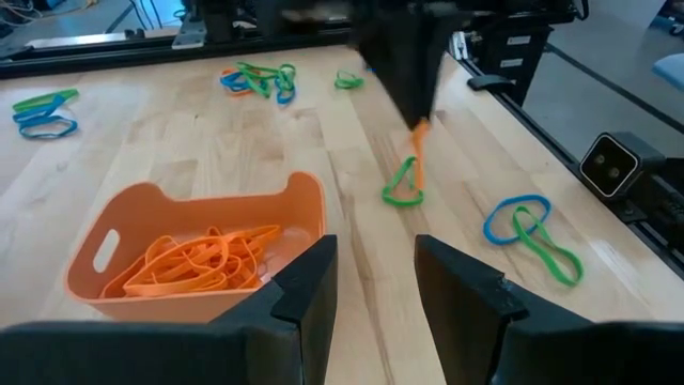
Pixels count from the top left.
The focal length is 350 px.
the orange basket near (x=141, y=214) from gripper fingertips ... 22.4 centimetres.
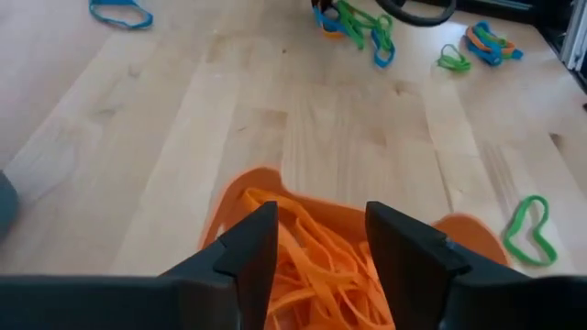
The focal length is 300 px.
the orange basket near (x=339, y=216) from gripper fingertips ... 8.0 centimetres.
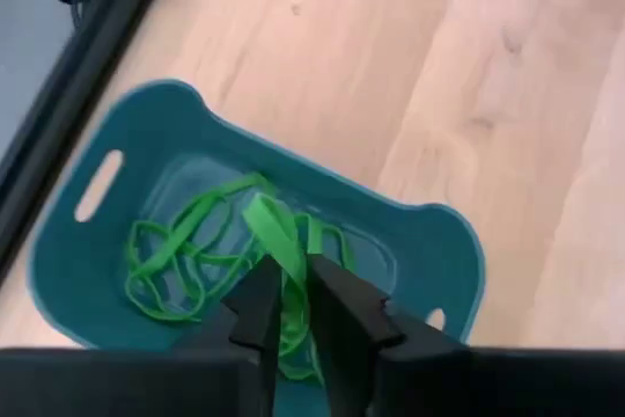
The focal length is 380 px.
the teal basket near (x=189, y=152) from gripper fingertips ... 10.3 centimetres.
